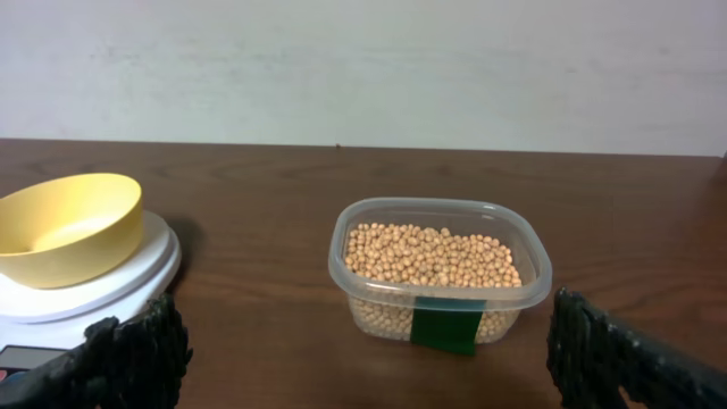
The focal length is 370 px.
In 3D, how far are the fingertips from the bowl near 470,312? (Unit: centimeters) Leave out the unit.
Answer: 17.8
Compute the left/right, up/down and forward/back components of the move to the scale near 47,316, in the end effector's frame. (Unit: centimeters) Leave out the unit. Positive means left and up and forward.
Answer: (+23.5, -12.0, +14.0)
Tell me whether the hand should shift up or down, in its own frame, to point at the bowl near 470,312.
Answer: down
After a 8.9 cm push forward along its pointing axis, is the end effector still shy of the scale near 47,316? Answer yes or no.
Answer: Yes.
